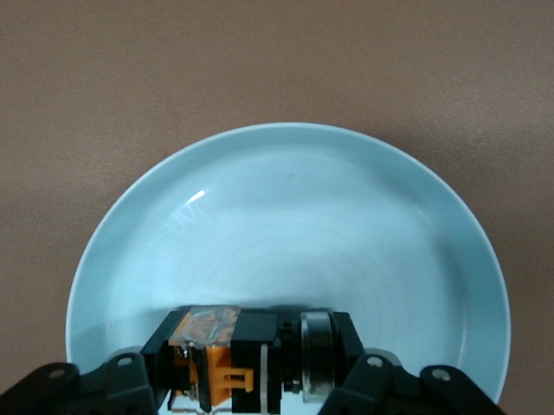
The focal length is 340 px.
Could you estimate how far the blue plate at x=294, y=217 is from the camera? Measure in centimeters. Approx. 14.5 centimetres.
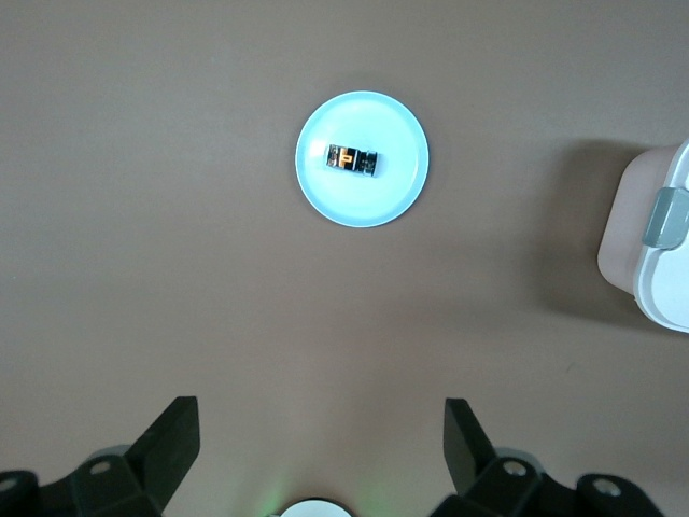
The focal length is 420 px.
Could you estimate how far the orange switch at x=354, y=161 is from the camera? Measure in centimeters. Approx. 56.2 centimetres.
